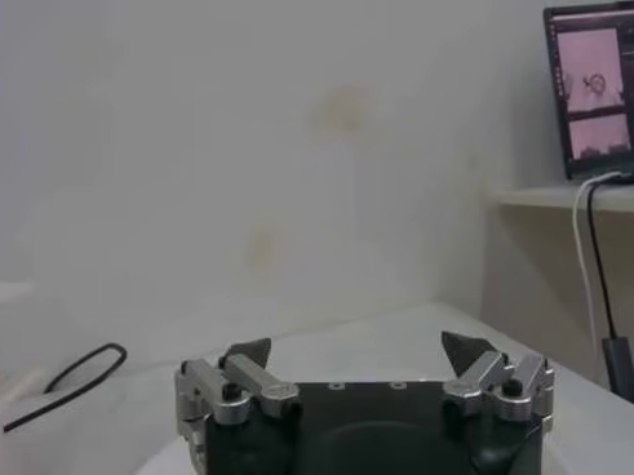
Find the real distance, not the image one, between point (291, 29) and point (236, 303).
40.8 cm
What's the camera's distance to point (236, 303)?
64.2 cm
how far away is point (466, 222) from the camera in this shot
72.0 cm
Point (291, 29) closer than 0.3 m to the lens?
nope
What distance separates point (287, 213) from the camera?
64.6 cm
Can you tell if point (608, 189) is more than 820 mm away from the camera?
nope
